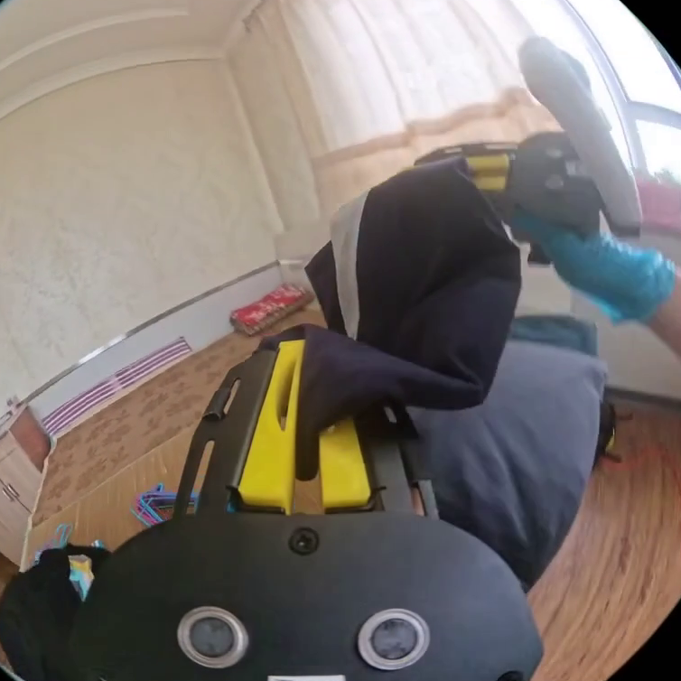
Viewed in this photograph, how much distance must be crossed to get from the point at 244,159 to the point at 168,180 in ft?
2.245

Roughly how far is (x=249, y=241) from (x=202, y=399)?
4.641 feet

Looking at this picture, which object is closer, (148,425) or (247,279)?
(148,425)

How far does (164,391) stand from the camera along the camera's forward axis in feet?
4.058

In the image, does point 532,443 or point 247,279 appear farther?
point 247,279

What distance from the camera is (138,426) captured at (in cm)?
95.1

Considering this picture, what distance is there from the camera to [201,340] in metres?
1.758

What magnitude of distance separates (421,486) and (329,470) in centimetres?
2.7

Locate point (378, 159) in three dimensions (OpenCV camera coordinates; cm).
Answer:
(22.4, -95.3, 115.3)

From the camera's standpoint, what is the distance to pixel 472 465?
232 mm

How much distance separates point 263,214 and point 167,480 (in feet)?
6.730

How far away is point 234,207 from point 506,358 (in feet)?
6.975

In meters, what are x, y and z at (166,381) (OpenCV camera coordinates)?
(-1.085, 0.260, 1.352)

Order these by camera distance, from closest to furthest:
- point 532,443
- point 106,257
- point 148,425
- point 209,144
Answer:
point 532,443
point 148,425
point 106,257
point 209,144

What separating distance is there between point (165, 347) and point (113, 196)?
1.173m

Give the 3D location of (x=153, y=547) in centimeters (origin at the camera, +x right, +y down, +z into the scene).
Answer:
(-4.1, 4.8, 3.6)

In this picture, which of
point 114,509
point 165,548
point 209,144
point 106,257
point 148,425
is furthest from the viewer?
point 209,144

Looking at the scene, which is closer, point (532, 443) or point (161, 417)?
point (532, 443)

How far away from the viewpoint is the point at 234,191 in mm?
1755

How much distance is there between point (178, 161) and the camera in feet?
4.543

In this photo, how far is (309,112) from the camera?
1.231 m

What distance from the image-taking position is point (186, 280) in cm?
162.3

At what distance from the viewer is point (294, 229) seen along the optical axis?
75.14 inches
